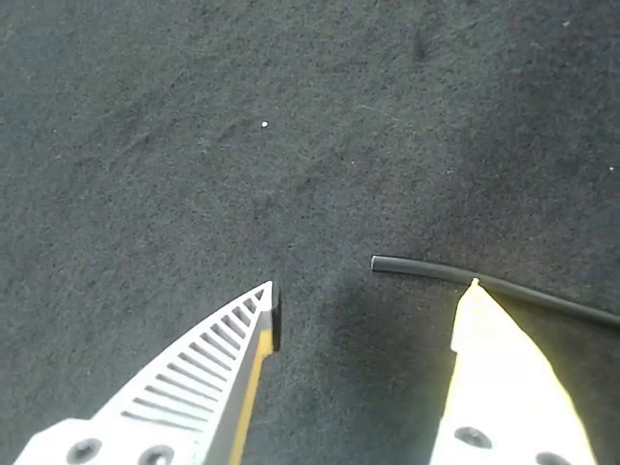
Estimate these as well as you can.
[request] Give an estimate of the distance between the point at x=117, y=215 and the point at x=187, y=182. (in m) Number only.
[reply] 0.042
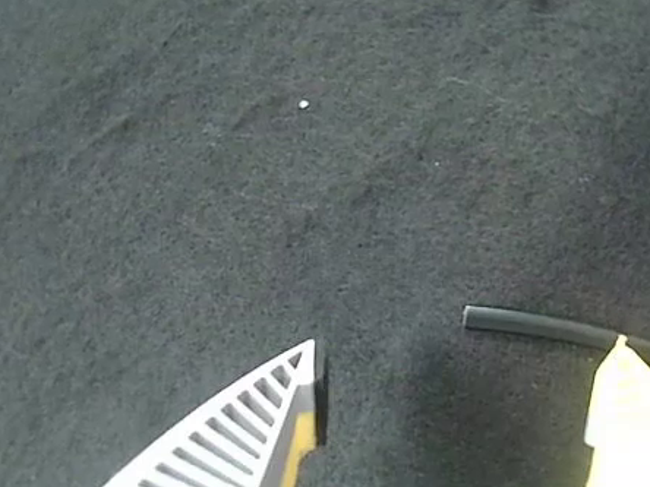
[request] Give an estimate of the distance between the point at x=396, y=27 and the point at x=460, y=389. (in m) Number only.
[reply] 0.109
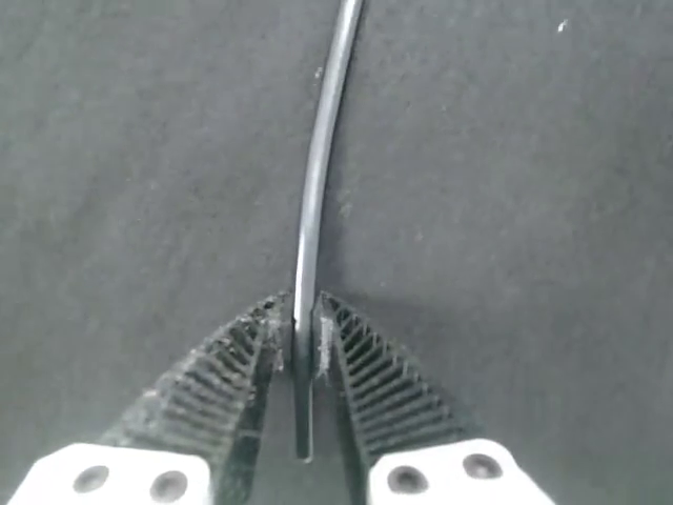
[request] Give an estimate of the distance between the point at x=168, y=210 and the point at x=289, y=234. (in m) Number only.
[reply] 0.036
